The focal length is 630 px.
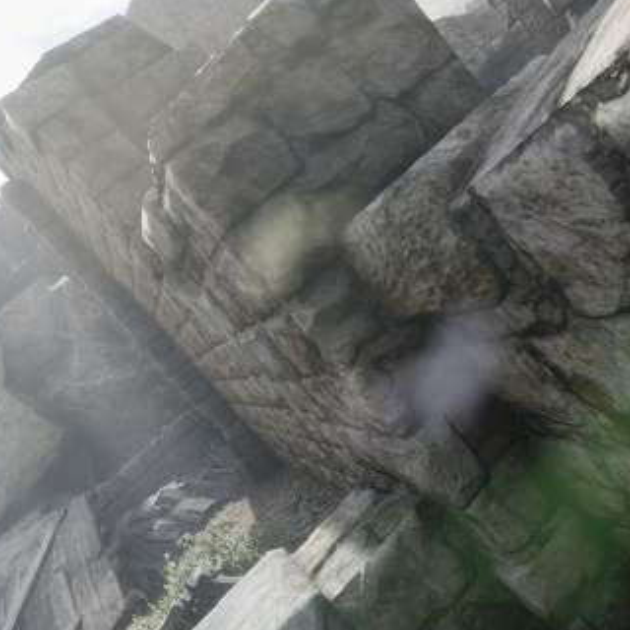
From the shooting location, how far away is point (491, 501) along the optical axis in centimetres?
241

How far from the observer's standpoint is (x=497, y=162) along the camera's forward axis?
1416 mm

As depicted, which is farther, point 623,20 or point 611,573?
point 611,573

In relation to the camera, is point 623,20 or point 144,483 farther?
point 144,483

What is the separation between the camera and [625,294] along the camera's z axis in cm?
139

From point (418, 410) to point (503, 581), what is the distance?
843mm

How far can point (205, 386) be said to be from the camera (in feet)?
37.2

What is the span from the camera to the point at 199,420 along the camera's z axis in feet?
53.8

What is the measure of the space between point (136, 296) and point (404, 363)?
8.49 m

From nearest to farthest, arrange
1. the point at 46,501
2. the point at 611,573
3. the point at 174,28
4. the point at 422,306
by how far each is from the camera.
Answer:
the point at 422,306
the point at 611,573
the point at 46,501
the point at 174,28

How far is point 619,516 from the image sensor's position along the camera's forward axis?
2254 millimetres

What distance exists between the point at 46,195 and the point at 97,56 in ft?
12.3

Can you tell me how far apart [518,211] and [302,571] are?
79.0 inches

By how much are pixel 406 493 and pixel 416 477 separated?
1.38ft

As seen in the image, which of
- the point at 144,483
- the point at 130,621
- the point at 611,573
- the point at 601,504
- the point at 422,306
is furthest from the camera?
the point at 144,483

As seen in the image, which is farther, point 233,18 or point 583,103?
point 233,18

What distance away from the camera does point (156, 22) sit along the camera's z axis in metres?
31.1

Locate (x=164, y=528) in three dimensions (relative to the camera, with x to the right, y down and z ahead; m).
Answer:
(-2.68, 3.84, 11.69)

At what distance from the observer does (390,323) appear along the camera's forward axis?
2.39m

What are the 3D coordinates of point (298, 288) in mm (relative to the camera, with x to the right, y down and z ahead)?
(-55, -101, 2303)

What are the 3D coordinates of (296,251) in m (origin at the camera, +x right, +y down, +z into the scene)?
(-0.06, -0.24, 2.32)

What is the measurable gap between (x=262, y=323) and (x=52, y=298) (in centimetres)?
1998

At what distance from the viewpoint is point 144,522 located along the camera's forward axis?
1229 cm
